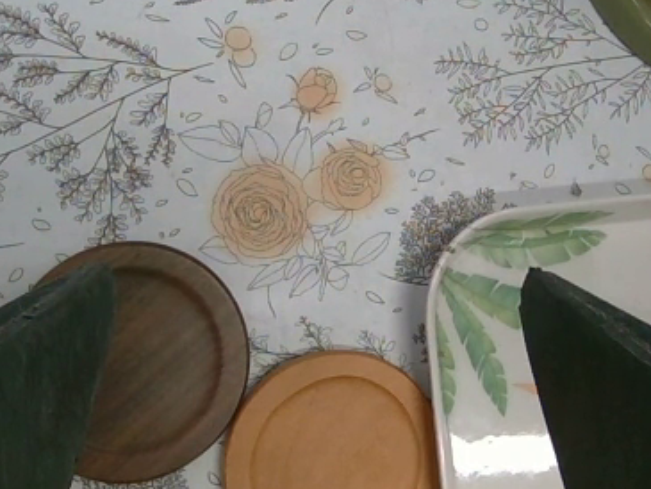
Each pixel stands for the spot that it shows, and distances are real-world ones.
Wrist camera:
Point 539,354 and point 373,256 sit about 16 cm from each other.
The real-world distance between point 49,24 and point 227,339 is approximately 14 cm.
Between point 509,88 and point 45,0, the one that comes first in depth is point 45,0.
